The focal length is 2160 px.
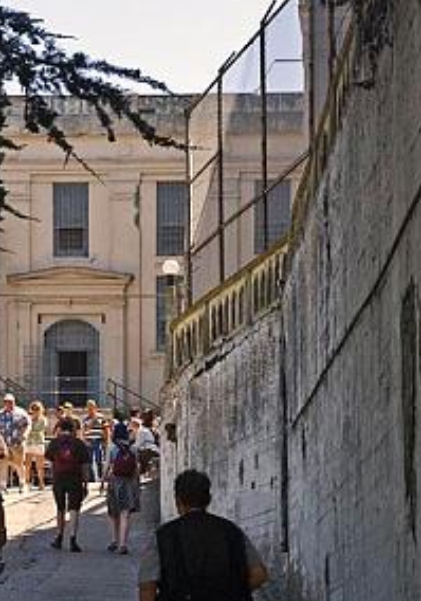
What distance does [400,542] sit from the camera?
457 inches

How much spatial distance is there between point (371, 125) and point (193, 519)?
3743mm

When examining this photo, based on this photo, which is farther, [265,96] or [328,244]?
[265,96]

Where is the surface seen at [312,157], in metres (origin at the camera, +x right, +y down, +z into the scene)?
(0.85, -1.19, 18.17)

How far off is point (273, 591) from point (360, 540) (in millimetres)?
6414

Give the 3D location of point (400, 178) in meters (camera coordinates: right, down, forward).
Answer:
(1.03, -0.66, 11.82)

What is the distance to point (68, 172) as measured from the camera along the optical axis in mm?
52871

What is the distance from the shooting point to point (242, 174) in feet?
84.2

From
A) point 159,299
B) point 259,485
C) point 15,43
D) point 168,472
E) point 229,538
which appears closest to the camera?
point 229,538

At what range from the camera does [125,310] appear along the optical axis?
54550 mm

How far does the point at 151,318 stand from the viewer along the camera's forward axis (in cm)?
5429

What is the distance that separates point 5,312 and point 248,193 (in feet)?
93.7

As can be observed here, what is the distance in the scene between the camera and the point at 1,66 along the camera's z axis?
42.3 ft

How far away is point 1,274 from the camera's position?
54.4 meters

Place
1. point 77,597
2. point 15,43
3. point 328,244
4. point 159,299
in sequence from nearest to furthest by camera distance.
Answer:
point 15,43, point 328,244, point 77,597, point 159,299

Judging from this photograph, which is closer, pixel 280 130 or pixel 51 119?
pixel 51 119

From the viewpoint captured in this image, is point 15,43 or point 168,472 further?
point 168,472

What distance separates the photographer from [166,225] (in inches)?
2140

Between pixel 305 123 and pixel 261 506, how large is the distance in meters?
4.07

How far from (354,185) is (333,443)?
7.56ft

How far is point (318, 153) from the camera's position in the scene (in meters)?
17.4

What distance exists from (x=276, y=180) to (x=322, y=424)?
6.30m

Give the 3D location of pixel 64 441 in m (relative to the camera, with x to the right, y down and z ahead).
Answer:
(-1.63, 1.57, 24.04)
